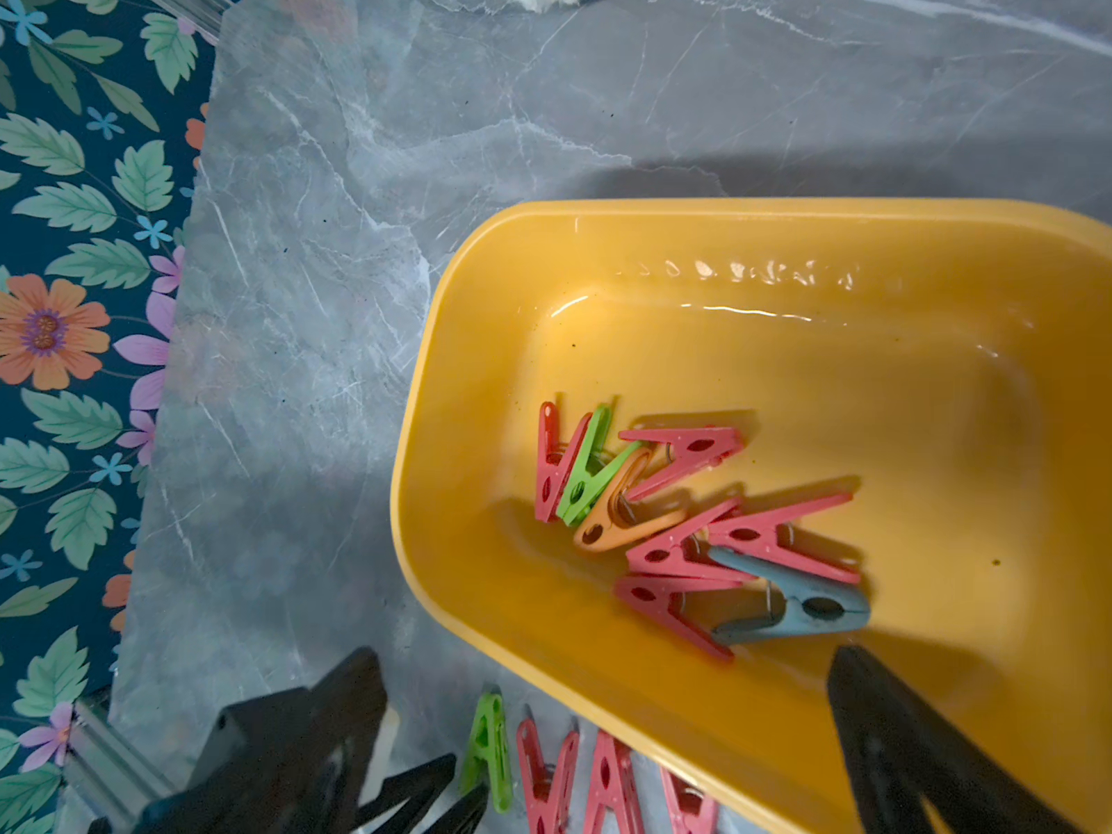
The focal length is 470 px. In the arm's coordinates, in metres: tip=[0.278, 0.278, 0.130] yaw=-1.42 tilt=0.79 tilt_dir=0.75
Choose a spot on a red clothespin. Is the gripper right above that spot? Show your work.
Red clothespin: at (544, 789)
Where the gripper would land: (725, 588)
Offset right in the picture ≈ -0.093 m
Offset up in the picture ≈ -0.097 m
Picture right, in the arm's axes = (cos(yaw), sin(yaw)) = (cos(-1.42), sin(-1.42)) = (0.150, -0.989)
Picture up, in the arm's axes = (-sin(yaw), cos(yaw)) = (0.989, 0.150)
Move = offset right × picture right + offset up × picture up = -0.093 × (0.150, -0.989) + (-0.097) × (0.989, 0.150) = (-0.110, 0.077) m
Target = tip + move = (0.278, 0.278) + (-0.110, 0.077) = (0.168, 0.355) m
Length of the move = √((-0.110)² + 0.077²) = 0.134 m
Lined up (within 0.02 m)? 0.134 ≥ 0.02, so no
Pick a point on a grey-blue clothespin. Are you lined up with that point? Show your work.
Grey-blue clothespin: at (827, 606)
Where the gripper would land: (725, 588)
Offset right in the picture ≈ 0.036 m
Offset up in the picture ≈ -0.003 m
Picture right, in the arm's axes = (cos(yaw), sin(yaw)) = (cos(-1.42), sin(-1.42)) = (0.150, -0.989)
Picture up, in the arm's axes = (-sin(yaw), cos(yaw)) = (0.989, 0.150)
Move = offset right × picture right + offset up × picture up = 0.036 × (0.150, -0.989) + (-0.003) × (0.989, 0.150) = (0.002, -0.036) m
Target = tip + move = (0.278, 0.278) + (0.002, -0.036) = (0.280, 0.242) m
Length of the move = √(0.002² + (-0.036)²) = 0.036 m
Lined up (within 0.02 m)? 0.036 ≥ 0.02, so no
